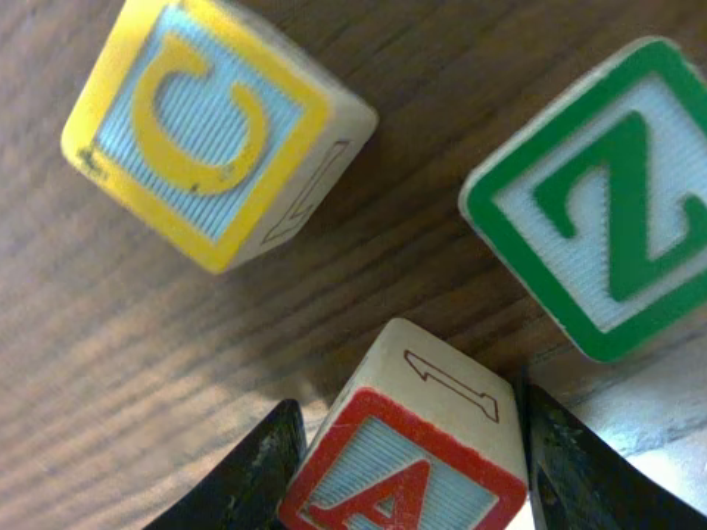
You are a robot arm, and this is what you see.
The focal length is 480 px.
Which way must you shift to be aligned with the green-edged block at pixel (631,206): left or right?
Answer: right
